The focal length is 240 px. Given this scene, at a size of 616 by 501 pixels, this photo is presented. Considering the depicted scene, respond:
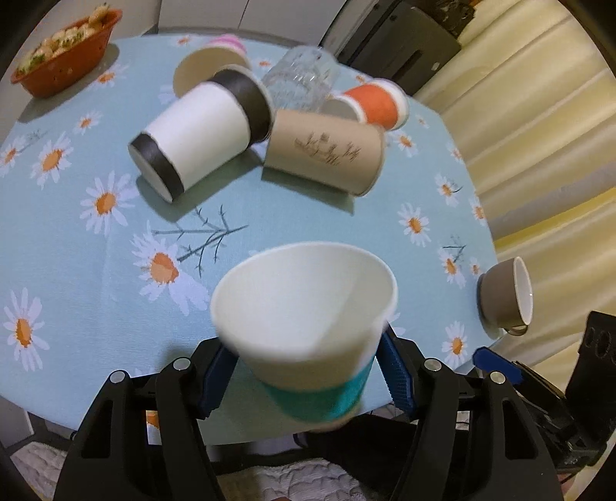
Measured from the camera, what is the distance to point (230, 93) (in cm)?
12.2

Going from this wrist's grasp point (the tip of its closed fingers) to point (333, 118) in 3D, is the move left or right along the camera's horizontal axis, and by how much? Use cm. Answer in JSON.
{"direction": "right", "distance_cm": 2.0}

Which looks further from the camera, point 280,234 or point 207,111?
point 280,234

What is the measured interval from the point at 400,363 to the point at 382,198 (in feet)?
0.654

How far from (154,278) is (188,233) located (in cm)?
4.0

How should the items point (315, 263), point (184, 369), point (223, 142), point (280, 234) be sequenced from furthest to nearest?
point (280, 234)
point (223, 142)
point (315, 263)
point (184, 369)

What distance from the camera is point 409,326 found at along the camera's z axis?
0.210 meters

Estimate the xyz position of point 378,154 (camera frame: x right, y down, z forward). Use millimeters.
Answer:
(54, -80, 167)

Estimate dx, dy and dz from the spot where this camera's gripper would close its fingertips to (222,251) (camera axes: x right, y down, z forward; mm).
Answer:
(-61, -39, 30)

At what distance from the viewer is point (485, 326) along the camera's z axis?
27.2 cm

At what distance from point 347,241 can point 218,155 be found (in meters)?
0.128

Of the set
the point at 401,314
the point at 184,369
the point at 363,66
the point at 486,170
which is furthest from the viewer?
the point at 363,66

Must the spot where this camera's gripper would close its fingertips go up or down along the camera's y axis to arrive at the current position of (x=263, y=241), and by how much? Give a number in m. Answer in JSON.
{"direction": "up", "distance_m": 0.048}

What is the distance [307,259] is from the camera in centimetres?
10.9

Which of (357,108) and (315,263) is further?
(357,108)

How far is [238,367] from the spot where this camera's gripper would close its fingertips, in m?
0.062

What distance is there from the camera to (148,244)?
13.9cm

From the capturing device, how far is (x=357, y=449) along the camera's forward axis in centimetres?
30.5

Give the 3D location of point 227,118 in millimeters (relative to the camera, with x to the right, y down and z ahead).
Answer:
(-52, -89, 127)

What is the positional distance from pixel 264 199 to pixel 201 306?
0.096 m

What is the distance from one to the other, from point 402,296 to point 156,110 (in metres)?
0.308

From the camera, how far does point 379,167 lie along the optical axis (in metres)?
0.170

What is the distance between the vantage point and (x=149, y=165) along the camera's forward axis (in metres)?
0.106

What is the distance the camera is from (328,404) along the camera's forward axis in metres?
0.091

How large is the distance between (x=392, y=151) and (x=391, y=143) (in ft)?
0.057

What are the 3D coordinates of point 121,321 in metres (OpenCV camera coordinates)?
(-0.124, 0.042, 0.117)

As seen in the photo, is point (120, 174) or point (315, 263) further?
point (120, 174)
